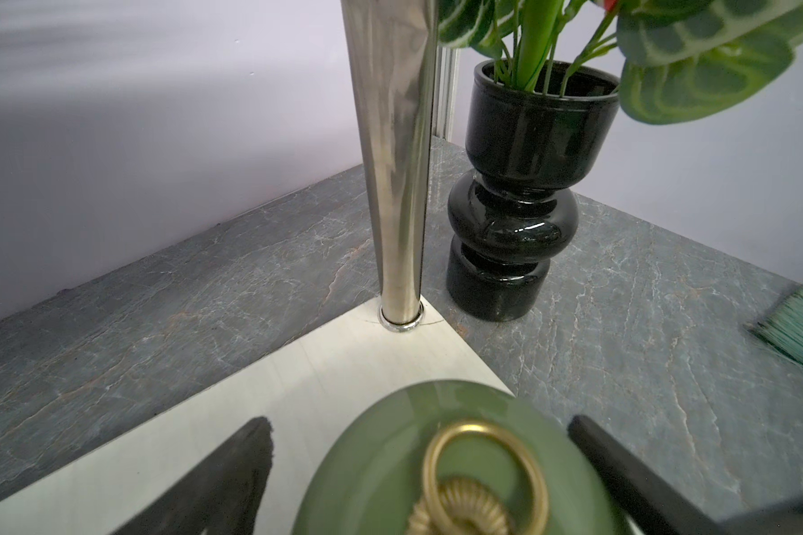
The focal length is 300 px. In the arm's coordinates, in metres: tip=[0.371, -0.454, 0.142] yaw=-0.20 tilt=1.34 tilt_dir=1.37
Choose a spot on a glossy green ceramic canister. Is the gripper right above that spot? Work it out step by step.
Glossy green ceramic canister: pixel (362, 494)
Going straight down, the gripper lands at: (413, 433)
Gap right in the image ≈ -0.011 m
Gap up in the image ≈ -0.022 m
Image right, in the arm's axes = (cos(yaw), sin(yaw)) = (cos(-0.20), sin(-0.20)) = (0.980, -0.199)
Image up, in the arm's axes = (-sin(yaw), cos(yaw)) = (0.199, 0.980)
Move = gap right × image right + gap up × image up = -0.011 × (0.980, -0.199) + (-0.022) × (0.199, 0.980) = (-0.015, -0.019) m
Target = tip + move = (0.371, -0.454) + (-0.015, -0.019) = (0.356, -0.473) m
Length of the move = √((-0.015)² + (-0.019)²) = 0.024 m
Lined up (within 0.02 m)? 0.024 ≥ 0.02, so no
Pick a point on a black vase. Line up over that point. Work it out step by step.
Black vase: pixel (535, 137)
Going straight down, the gripper lands at: (413, 433)
Gap right in the image ≈ 0.073 m
Gap up in the image ≈ 0.140 m
Image right, in the arm's axes = (cos(yaw), sin(yaw)) = (cos(-0.20), sin(-0.20)) = (0.980, -0.199)
Image up, in the arm's axes = (-sin(yaw), cos(yaw)) = (0.199, 0.980)
Move = gap right × image right + gap up × image up = 0.073 × (0.980, -0.199) + 0.140 × (0.199, 0.980) = (0.099, 0.123) m
Target = tip + move = (0.371, -0.454) + (0.099, 0.123) = (0.470, -0.331) m
Length of the move = √(0.099² + 0.123²) = 0.158 m
Lined up to begin with (within 0.02 m)? 0.158 ≥ 0.02, so no
